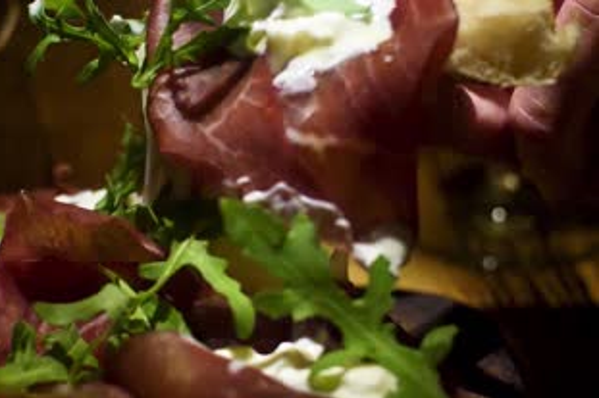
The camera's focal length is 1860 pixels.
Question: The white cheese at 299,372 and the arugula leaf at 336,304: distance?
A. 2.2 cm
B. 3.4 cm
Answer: A.

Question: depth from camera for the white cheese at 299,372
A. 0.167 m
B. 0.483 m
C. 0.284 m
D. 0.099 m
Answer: B.

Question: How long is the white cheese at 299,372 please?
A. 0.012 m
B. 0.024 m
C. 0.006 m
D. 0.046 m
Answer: D.

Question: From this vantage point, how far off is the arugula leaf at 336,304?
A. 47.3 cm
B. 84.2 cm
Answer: A.

